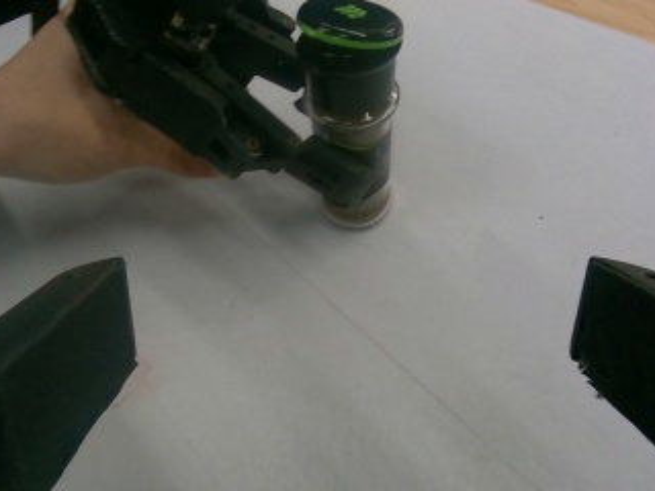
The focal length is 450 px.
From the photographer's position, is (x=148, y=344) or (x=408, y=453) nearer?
(x=408, y=453)

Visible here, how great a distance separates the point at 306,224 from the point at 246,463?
125 millimetres

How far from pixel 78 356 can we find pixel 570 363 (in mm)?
200

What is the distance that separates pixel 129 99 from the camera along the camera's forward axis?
0.526 ft

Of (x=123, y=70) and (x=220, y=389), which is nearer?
(x=123, y=70)

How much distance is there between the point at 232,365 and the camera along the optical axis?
0.687 feet

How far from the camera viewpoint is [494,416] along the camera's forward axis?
190 mm

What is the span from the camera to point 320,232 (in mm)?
249

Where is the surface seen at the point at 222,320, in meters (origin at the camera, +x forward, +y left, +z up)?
(0.223, 0.053, -0.038)

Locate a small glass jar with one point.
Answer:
(348, 113)

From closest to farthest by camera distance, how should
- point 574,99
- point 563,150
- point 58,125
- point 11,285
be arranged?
point 58,125, point 11,285, point 563,150, point 574,99

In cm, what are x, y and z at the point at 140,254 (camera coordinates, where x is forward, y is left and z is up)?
(24.8, 10.6, -0.5)

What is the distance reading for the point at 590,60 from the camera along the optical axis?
12.29 inches

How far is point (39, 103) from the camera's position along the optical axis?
179 millimetres

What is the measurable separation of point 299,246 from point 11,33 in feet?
1.18

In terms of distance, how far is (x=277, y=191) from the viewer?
0.27 m

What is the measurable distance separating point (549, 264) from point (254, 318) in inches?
5.94

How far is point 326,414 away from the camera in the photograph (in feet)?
0.64
